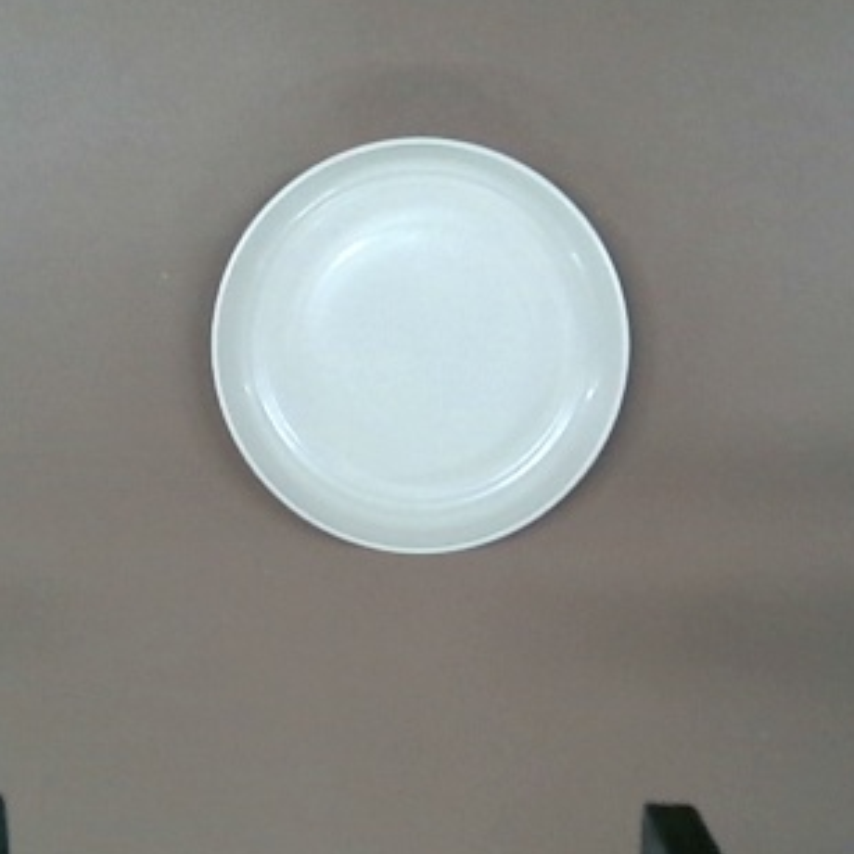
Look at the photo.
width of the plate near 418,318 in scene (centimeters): 19.8
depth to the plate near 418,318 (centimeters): 53.0
